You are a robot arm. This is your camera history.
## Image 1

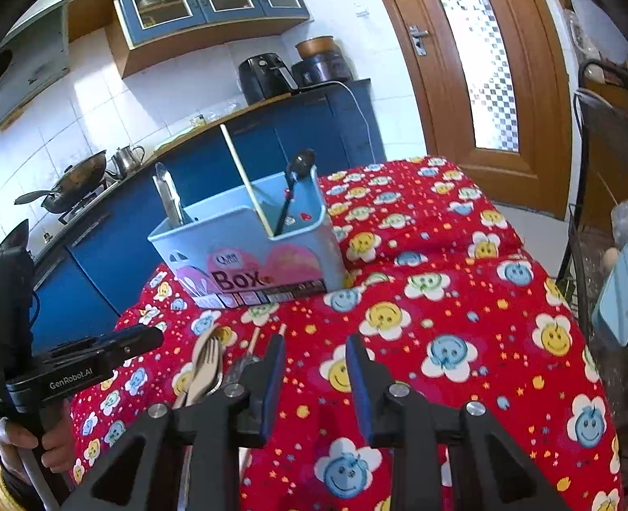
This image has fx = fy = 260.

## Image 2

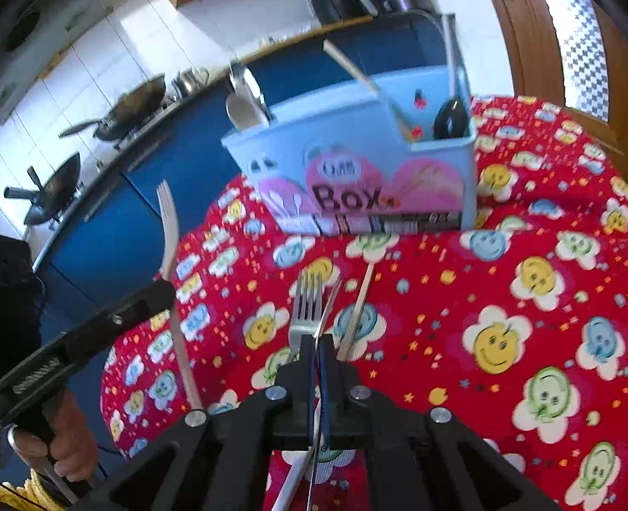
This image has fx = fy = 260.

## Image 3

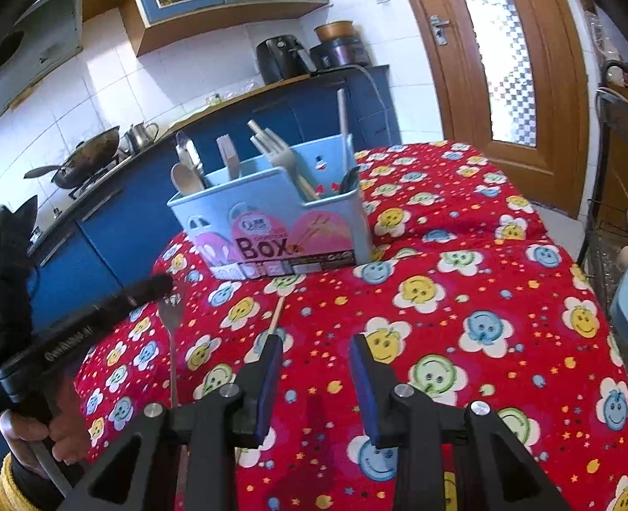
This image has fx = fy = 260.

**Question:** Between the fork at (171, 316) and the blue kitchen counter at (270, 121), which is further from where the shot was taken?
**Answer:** The blue kitchen counter is more distant.

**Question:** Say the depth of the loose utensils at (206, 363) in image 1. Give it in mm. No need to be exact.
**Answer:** Roughly 211 millimeters.

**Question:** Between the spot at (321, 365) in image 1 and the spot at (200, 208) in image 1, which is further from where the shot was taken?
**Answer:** The spot at (200, 208) in image 1 sits farther back.

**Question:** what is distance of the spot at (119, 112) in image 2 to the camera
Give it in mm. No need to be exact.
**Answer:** 559 millimeters or so.

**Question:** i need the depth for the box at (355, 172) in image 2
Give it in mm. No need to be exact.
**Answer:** 169 millimeters, roughly.

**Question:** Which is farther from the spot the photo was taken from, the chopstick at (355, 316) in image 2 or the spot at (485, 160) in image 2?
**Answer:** the spot at (485, 160) in image 2

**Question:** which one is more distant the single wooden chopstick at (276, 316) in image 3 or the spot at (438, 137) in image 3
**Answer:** The farther one is the spot at (438, 137) in image 3.

